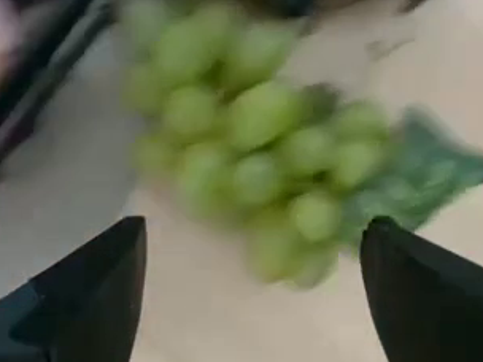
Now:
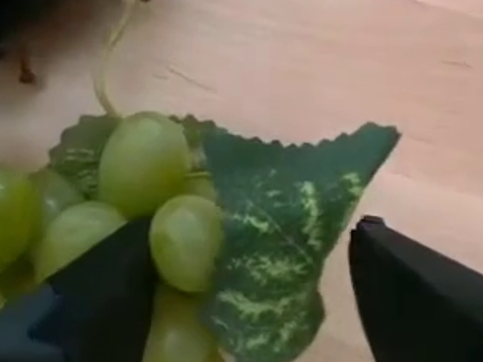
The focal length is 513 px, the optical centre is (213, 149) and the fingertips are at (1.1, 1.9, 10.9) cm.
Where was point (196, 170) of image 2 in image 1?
[387, 137]
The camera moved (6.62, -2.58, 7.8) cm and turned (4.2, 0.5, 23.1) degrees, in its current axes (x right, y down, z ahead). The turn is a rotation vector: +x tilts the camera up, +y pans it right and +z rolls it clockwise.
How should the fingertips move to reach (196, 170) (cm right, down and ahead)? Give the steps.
Same point in image 1: (387, 137)
Lens distortion: small
Corrected for the turn = (387, 137) rotated by (-4.2, -0.5, -23.1) degrees = (370, 108)
Disparity in x = 370 - 196 = 174 px
Pixels from centre = 370 - 213 = 157 px
Depth = (focal length * move right - pixels from centre * move ahead) / disparity = (513 * 6.62 - 157 * 7.8) / 174 = (3396.06 - 1224.6) / 174 = 2171.46 / 174 = 12.5 cm
Right of the camera = (x - centre x) * depth / focal length = (196 - 213) * 12.5 / 513 = -0.4 cm
Down from the camera = (y - centre y) * depth / focal length = (170 - 149) * 12.5 / 513 = 0.5 cm
From the fingertips = (right, down, depth) - fingertips = (-0.4, 0.5, 12.5) - (1.1, 1.9, 10.9) = (-1.5, -1.4, 1.6) cm
Between the fingers? no
